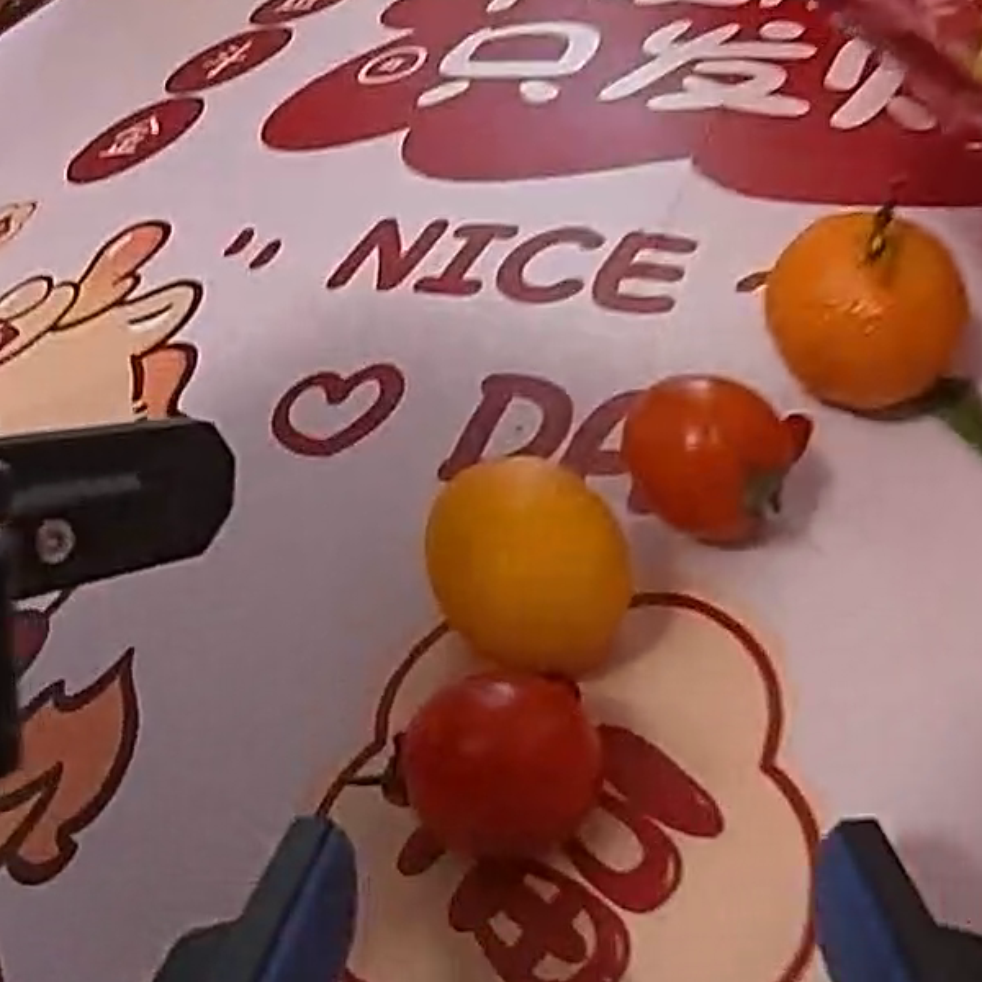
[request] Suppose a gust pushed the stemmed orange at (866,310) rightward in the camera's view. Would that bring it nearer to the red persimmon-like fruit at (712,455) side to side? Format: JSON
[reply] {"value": "no"}
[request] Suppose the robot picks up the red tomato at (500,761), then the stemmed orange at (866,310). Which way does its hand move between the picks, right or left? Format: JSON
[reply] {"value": "right"}
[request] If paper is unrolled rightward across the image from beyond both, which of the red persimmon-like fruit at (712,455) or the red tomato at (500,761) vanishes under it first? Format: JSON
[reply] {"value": "the red tomato"}
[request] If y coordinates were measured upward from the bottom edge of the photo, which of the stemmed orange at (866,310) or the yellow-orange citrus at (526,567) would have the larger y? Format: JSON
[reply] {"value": "the stemmed orange"}
